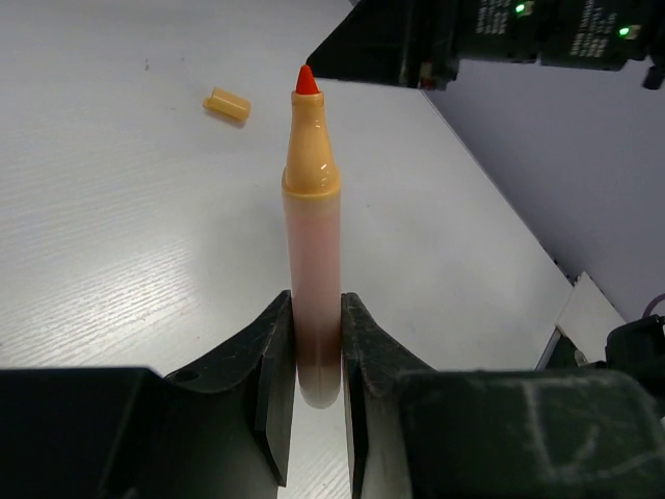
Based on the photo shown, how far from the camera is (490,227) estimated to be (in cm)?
61.2

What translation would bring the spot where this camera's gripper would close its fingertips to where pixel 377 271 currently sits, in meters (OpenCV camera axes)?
(0.050, 0.001, 0.283)

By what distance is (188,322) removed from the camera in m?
0.30

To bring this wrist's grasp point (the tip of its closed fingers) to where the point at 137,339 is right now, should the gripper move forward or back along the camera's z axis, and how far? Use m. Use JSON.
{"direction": "forward", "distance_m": 0.125}

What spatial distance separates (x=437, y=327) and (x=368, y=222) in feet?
0.46

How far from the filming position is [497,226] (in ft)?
2.05

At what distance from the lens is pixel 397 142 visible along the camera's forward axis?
22.84 inches

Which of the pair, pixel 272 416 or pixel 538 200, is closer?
pixel 272 416

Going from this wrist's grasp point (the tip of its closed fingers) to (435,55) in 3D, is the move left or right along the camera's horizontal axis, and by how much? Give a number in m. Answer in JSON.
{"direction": "right", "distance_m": 0.069}

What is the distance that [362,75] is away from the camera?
26.8 cm

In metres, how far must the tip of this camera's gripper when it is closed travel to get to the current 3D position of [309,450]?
0.19

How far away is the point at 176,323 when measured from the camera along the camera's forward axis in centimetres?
29.3

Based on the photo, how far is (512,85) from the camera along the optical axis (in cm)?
66.4

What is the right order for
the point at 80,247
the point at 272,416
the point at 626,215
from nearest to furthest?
the point at 272,416 < the point at 80,247 < the point at 626,215

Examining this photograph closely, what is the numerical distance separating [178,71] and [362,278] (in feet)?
0.93

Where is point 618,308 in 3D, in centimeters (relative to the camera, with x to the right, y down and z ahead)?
(48.5, 9.1, 69.0)

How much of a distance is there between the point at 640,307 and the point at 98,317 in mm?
778

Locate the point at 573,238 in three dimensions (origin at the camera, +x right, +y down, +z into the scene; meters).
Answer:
(0.408, -0.029, 0.694)

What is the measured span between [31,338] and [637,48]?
1.272ft

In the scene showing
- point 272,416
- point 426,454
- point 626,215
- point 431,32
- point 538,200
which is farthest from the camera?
point 538,200

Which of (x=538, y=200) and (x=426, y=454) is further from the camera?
(x=538, y=200)

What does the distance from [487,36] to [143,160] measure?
0.28 metres

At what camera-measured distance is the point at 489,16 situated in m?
0.24

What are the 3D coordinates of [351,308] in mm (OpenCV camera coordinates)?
(5, 16, 121)

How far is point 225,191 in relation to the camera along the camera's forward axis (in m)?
0.37

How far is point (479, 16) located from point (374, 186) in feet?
0.89

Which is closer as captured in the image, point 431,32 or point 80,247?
point 431,32
